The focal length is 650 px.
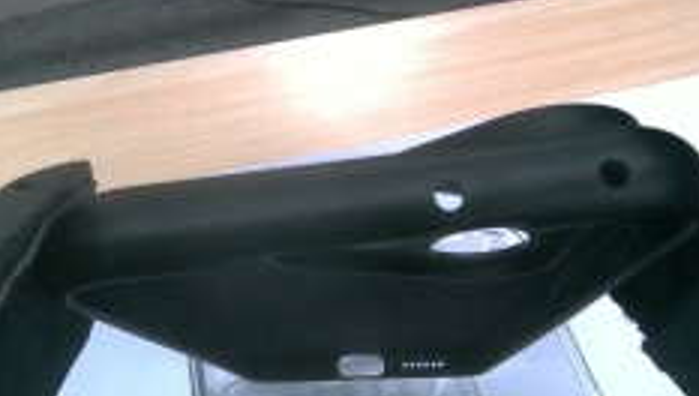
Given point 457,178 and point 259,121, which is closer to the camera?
point 457,178

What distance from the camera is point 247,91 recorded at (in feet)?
1.162

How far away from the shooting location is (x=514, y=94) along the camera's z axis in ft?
1.195

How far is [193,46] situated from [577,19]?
108.4cm

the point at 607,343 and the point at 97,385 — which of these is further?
the point at 607,343

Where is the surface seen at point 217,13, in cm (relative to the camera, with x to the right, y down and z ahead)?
(-29.8, -41.6, 142.4)

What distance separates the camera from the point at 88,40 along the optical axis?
135.1 cm

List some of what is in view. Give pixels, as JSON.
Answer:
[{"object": "black phone case", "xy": [394, 247]}]

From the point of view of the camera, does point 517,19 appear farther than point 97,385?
Yes

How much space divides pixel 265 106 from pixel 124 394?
169 mm

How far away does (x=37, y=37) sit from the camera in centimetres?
135.1

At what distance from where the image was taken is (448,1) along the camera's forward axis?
4.916 feet

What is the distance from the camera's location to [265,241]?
0.077 m

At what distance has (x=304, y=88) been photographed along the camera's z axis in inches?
14.07

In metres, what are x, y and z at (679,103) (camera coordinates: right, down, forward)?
(0.166, -0.048, 0.341)

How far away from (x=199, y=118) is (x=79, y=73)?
43.03 inches

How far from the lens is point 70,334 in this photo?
3.48 inches

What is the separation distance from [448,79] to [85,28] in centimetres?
122.6
